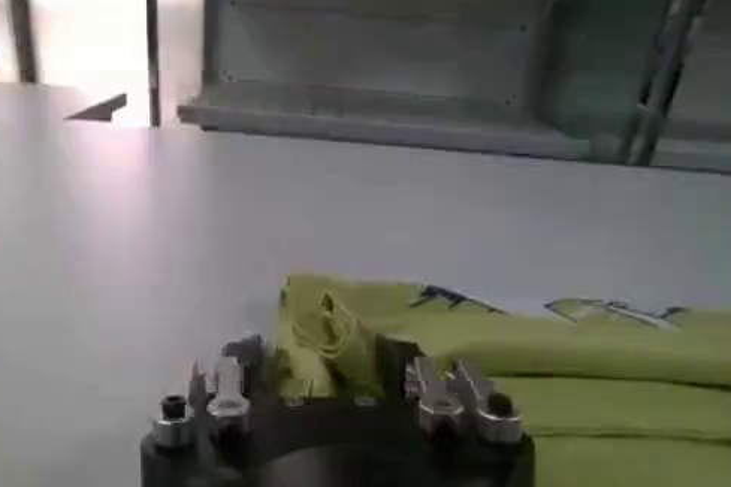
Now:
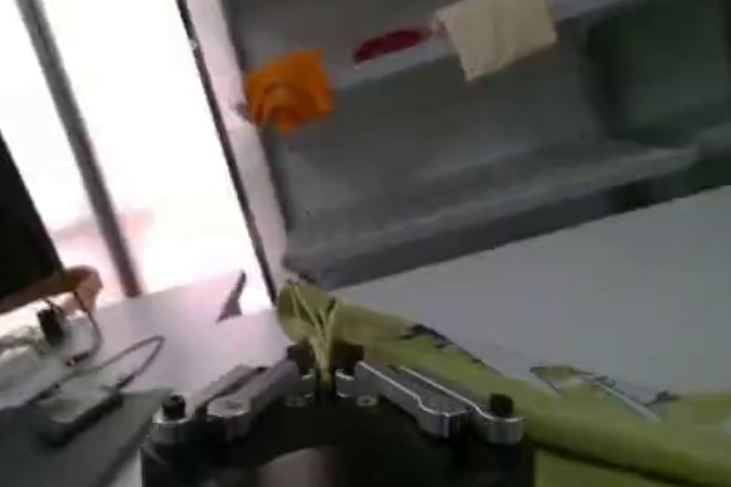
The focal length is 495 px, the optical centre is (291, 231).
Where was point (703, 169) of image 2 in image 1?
hidden
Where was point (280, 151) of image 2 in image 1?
[221, 1]
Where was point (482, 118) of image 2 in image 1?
[427, 49]
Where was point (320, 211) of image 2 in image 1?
[242, 80]
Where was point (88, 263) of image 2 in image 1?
out of view
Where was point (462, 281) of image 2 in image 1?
[304, 155]
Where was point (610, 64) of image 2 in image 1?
[559, 43]
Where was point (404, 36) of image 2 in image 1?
out of view
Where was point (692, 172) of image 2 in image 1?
hidden
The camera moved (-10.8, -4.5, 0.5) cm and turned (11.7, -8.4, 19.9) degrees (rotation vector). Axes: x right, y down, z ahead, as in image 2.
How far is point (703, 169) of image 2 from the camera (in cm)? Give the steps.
In image 1: hidden, so can't triangulate
Depth ≈ 102.3 cm
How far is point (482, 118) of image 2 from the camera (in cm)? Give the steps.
In image 1: (427, 49)
Lens distortion: small
Corrected for the turn = (427, 49) rotated by (-11.7, 8.4, -19.9) degrees = (443, 104)
Parallax in x = 443 - 482 = -39 px
Pixels from centre = 443 - 291 = 152 px
Depth = (focal length · move right - pixels from centre · move ahead) / parallax = (495 · (-10.8) - 152 · 0.5) / (-39) = (-5346 - 76) / (-39) = -5422 / (-39) = 139.0 cm
